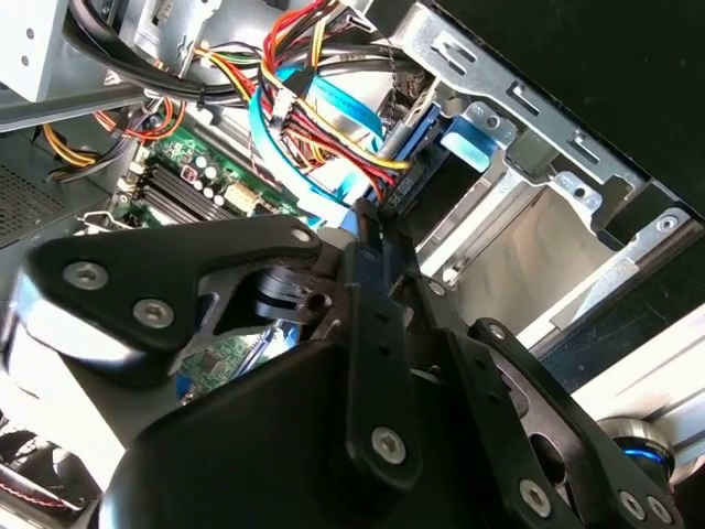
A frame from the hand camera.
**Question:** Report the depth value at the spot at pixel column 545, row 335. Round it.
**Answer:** 15 cm

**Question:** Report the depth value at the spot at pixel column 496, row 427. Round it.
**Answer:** 8 cm

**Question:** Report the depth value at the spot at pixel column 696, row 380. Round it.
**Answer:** 33 cm

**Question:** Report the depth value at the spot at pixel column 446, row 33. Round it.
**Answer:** 11 cm

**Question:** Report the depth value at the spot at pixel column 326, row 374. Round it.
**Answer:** 8 cm

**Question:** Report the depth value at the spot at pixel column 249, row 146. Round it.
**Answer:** 31 cm

